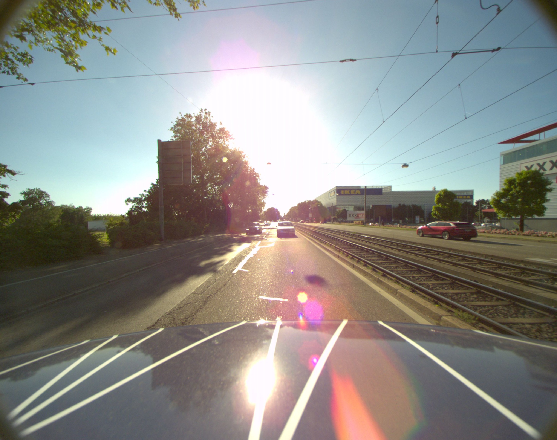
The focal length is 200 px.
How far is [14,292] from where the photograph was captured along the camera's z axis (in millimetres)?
4791

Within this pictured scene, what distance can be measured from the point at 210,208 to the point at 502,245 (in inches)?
1272

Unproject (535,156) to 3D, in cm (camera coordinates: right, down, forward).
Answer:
(7127, -1819, 5450)

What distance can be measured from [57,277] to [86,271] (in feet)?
2.33

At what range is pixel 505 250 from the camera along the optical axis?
11.1 m

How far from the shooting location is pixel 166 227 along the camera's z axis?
16.4 meters

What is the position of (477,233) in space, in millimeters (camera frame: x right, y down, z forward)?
(14237, 839, 14079)

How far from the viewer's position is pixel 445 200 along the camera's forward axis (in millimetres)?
32348

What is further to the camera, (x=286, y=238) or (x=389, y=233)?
(x=389, y=233)

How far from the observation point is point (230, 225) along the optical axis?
36.0 metres

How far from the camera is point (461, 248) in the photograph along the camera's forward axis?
11.9 meters

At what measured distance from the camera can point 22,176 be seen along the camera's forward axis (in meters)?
12.2

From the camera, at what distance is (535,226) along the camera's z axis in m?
54.9

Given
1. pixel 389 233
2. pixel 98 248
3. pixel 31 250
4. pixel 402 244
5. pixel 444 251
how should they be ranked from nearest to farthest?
pixel 31 250 < pixel 98 248 < pixel 444 251 < pixel 402 244 < pixel 389 233

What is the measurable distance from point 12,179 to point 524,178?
4269cm

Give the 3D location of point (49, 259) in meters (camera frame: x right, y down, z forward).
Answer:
(-8.61, 1.39, 7.32)

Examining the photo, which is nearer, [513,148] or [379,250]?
[379,250]

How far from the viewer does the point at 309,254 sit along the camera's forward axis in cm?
929

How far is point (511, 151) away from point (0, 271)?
99.7 meters

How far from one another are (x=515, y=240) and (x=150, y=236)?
2875cm

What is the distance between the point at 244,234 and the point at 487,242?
22.0 metres

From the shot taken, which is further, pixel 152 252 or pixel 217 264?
pixel 152 252

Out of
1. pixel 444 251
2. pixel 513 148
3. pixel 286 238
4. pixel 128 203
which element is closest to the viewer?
pixel 444 251
